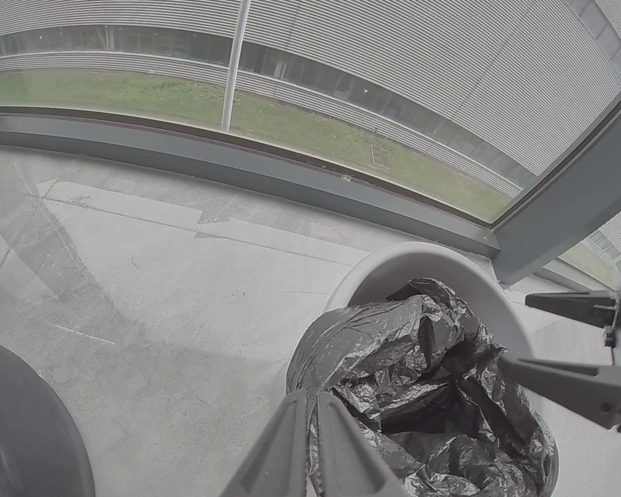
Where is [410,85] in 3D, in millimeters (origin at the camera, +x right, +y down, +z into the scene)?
(182, -298, 417)

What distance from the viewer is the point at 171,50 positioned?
36.2 centimetres

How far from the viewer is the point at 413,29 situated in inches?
13.25

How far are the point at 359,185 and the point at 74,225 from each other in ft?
1.803

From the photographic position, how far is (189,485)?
22.2 centimetres

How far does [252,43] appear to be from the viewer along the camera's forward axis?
0.367 m

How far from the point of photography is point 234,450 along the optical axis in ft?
0.865

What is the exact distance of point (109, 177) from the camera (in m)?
0.416

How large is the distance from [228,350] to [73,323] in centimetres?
22.7

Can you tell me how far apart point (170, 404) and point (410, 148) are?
0.616 meters

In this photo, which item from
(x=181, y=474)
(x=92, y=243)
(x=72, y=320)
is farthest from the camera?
(x=92, y=243)

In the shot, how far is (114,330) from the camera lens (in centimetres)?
29.3

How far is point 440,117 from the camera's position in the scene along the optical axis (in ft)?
1.508

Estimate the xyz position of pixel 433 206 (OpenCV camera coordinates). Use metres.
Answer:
(0.304, -0.104, 0.612)

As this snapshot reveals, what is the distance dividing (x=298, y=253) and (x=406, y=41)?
41.2 cm

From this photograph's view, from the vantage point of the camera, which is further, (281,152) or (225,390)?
(281,152)

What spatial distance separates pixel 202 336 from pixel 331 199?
0.345 meters

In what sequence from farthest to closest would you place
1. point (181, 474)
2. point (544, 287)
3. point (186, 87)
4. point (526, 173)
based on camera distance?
point (544, 287), point (526, 173), point (186, 87), point (181, 474)

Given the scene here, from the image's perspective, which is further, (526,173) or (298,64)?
(526,173)

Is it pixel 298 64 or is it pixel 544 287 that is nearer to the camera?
pixel 298 64

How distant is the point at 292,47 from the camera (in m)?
0.375

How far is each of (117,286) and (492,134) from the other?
0.751m

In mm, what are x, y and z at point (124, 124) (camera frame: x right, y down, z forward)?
(-382, -260, 442)
